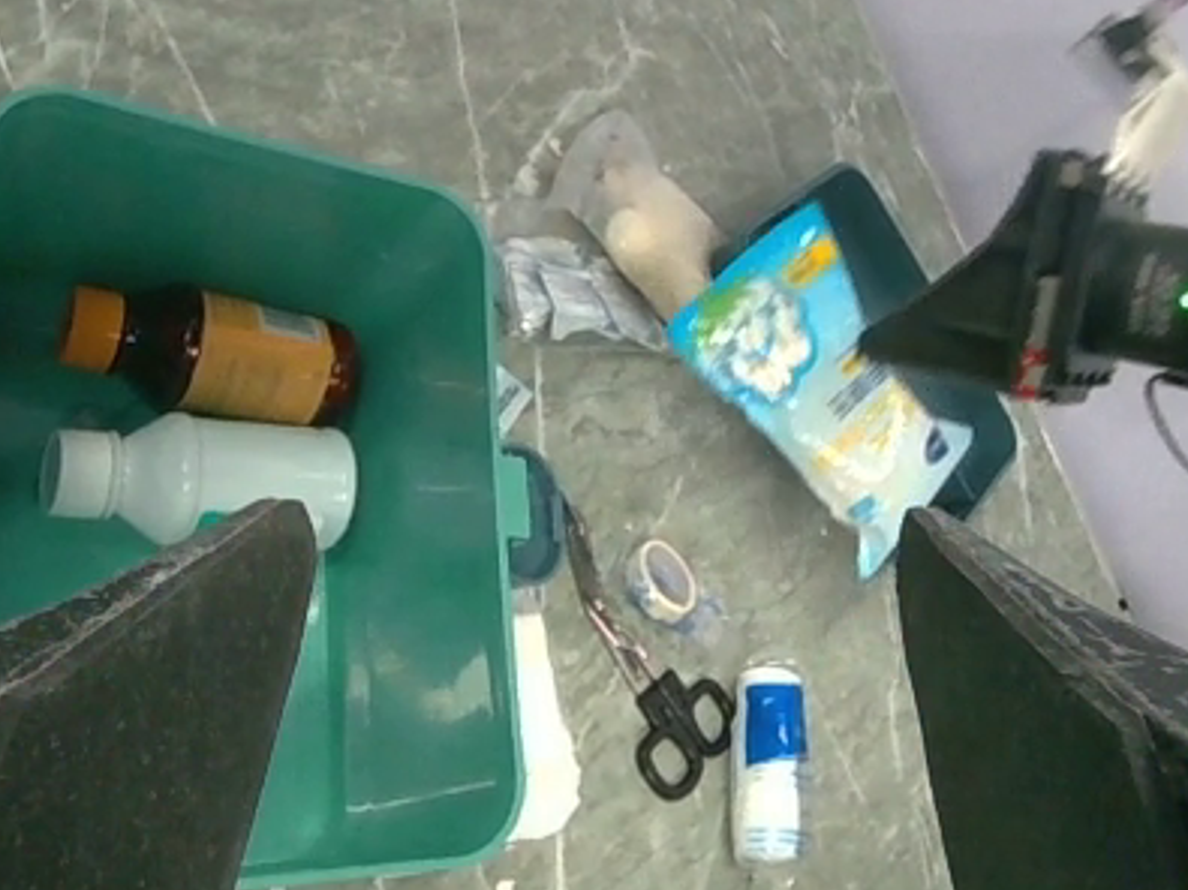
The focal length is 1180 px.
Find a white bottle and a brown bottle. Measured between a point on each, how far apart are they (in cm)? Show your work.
White bottle: pixel (178, 470), depth ~ 39.0 cm
Brown bottle: pixel (200, 350), depth ~ 40.9 cm
Offset in the image plane ~ 4.1 cm
Depth offset = 40.9 - 39.0 = 1.9 cm
Total distance = sqrt(offset in the image plane**2 + depth offset**2) = sqrt(4.1**2 + 1.9**2) = 4.5 cm
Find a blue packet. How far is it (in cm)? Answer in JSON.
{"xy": [774, 332], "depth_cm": 51.7}
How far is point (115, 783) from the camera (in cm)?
9.4
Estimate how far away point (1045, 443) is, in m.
0.82
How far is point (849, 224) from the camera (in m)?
0.72
